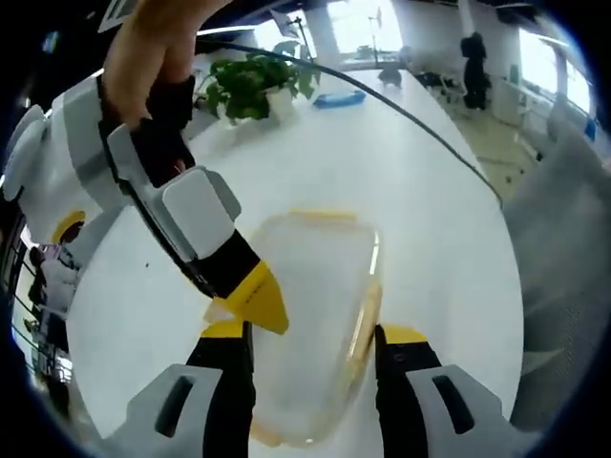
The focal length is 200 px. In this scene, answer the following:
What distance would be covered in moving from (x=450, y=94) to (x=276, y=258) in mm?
3443

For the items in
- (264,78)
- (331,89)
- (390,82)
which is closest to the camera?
(264,78)

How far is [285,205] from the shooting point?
30.8 cm

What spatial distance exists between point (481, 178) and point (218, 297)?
385 millimetres

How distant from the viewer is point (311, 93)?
603 millimetres

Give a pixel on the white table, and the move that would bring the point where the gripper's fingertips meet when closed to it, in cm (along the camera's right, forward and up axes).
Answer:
(420, 229), offset (13.5, 9.8, 5.2)

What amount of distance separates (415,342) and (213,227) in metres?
0.100

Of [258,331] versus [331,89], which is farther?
[331,89]

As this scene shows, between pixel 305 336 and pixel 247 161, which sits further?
pixel 247 161

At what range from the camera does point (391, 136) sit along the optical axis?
0.378m

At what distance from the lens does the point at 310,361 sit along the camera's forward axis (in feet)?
0.529

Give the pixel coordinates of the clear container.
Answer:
[310,315]

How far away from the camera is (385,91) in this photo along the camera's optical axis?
2.139 ft

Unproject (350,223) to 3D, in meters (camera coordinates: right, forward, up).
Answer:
(0.050, 0.254, 0.009)

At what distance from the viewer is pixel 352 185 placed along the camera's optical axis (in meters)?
0.302

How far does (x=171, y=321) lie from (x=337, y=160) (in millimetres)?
384

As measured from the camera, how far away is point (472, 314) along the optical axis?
0.142 m

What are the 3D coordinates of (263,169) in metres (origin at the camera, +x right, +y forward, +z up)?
(-0.099, 0.404, 0.129)

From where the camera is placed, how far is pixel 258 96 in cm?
48.1
